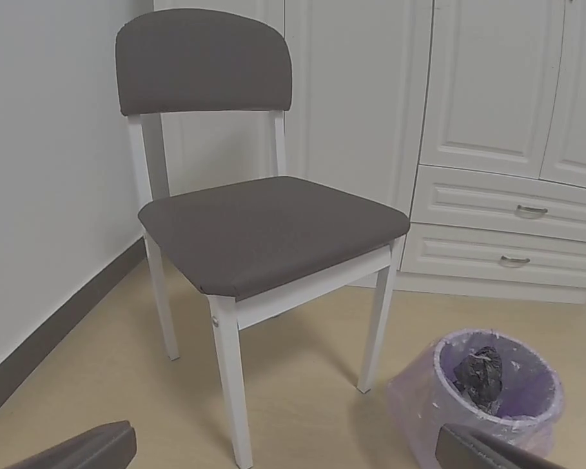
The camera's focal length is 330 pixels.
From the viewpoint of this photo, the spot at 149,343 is 0.860 m away.
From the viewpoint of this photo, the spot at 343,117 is 0.934 m away.
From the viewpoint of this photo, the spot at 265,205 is 0.595 m away.
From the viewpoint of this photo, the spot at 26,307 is 0.722 m away.
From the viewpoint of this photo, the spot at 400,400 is 0.540 m away.
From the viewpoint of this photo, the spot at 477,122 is 0.880 m away.
